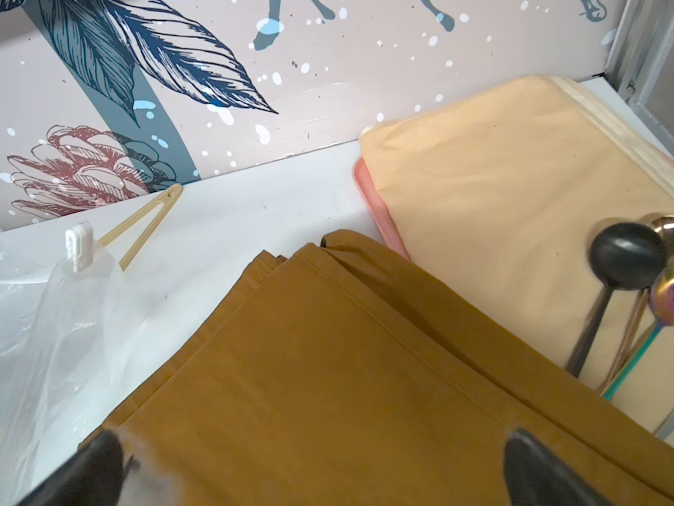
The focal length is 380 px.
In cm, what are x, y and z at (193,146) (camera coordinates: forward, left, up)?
(53.0, 20.9, 14.4)

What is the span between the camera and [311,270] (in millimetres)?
283

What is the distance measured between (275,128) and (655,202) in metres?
0.42

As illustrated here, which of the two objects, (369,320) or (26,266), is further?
(26,266)

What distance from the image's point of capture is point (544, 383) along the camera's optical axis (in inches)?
8.97

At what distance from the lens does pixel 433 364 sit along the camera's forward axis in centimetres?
24.6

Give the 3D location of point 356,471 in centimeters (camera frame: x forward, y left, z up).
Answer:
(22.3, -1.0, -11.3)

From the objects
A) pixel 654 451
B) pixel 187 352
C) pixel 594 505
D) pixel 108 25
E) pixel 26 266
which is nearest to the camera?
pixel 594 505

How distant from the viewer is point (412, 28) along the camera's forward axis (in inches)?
17.89

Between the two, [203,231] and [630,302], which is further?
[203,231]

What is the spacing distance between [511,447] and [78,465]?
0.10m

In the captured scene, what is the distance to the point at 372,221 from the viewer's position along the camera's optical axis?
431 millimetres

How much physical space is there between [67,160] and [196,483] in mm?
500

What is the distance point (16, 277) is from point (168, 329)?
28.0cm

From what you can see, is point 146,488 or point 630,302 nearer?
point 146,488

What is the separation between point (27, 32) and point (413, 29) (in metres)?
0.45

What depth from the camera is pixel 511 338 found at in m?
0.24

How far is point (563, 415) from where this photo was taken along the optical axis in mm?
220

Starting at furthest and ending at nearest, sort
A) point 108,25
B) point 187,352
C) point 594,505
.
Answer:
point 108,25
point 187,352
point 594,505

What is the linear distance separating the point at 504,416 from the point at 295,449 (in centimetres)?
12.0

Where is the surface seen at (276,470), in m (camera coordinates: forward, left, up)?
(0.226, 0.036, -0.116)

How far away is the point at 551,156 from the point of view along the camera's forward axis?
0.42m

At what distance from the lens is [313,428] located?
236 millimetres
